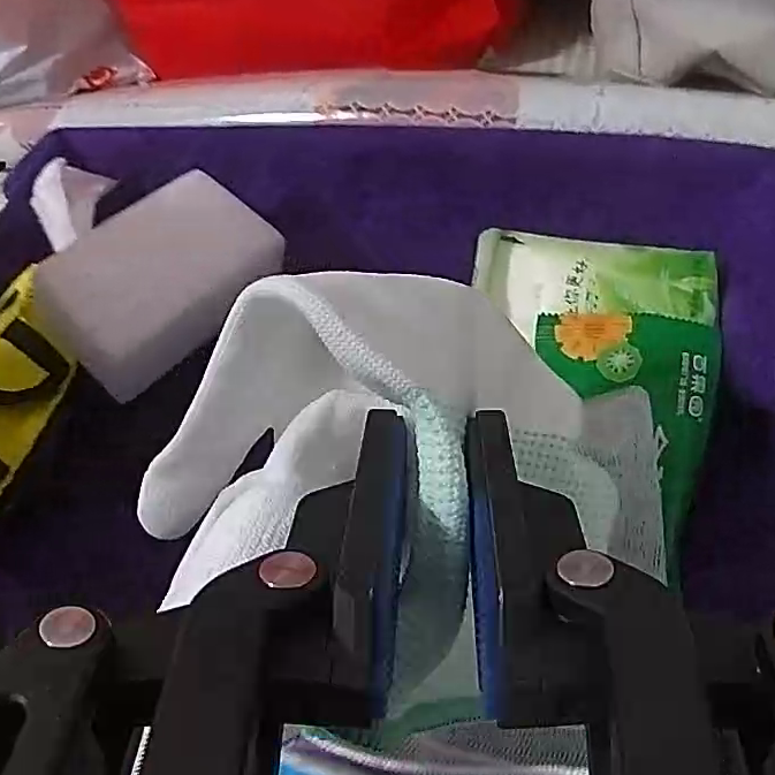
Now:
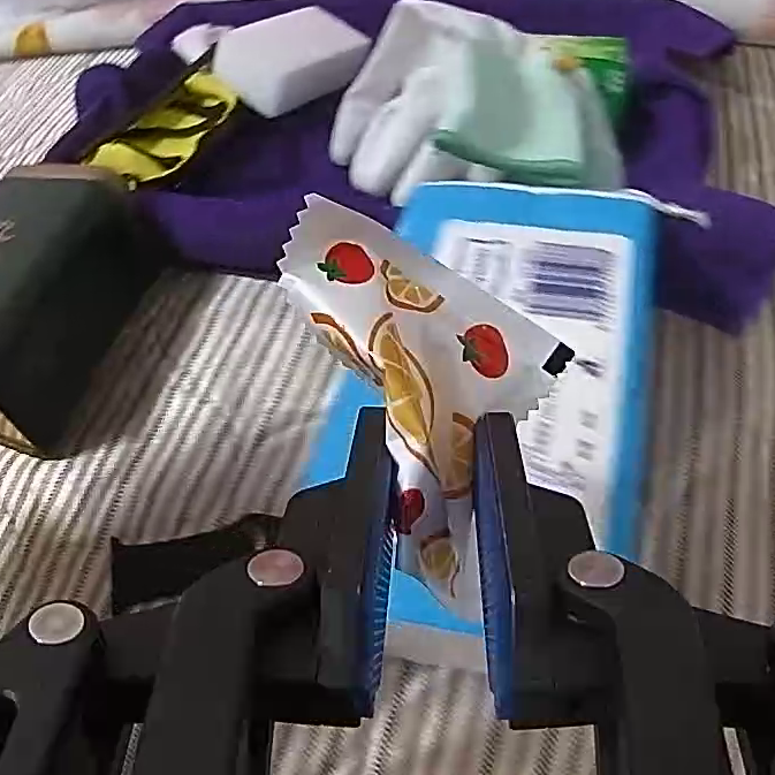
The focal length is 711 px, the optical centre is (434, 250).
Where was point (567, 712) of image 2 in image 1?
on the gripper
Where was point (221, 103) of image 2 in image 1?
[61, 360]
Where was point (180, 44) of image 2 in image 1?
[43, 200]
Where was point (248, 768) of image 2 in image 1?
on the gripper
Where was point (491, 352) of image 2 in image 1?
out of view
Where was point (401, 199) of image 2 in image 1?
hidden
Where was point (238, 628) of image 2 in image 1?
on the gripper
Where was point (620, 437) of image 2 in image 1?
out of view
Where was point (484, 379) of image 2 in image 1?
out of view
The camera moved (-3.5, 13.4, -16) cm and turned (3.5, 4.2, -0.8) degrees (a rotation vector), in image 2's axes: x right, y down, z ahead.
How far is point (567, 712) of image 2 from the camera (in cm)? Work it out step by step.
Match in image 1: it moves with the camera, so can't triangulate
Depth by eye ≈ 6.2 cm
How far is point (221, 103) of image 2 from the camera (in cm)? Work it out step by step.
Match in image 1: (61, 360)
Lens distortion: too large to triangulate
Depth by eye ≈ 37.7 cm
